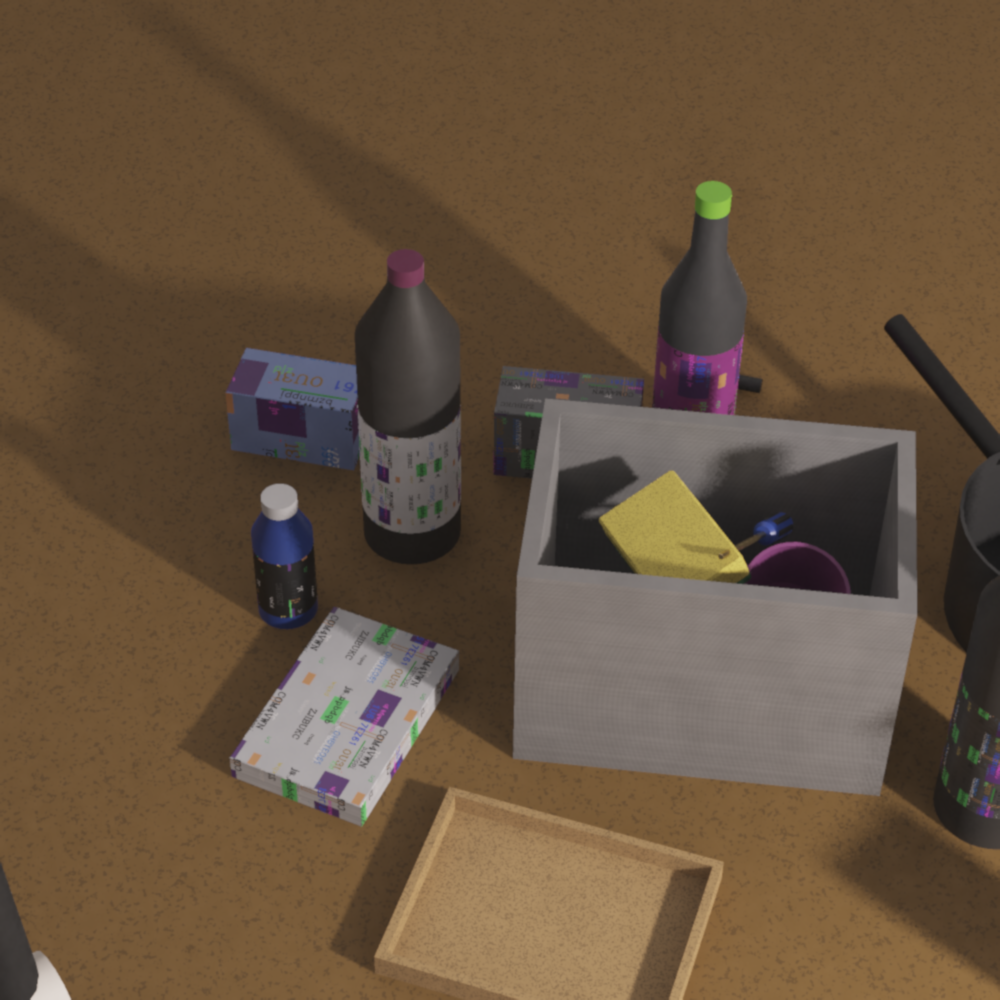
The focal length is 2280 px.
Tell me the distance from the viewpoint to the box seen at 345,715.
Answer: 1.88 metres
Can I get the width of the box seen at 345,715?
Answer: 0.12 metres
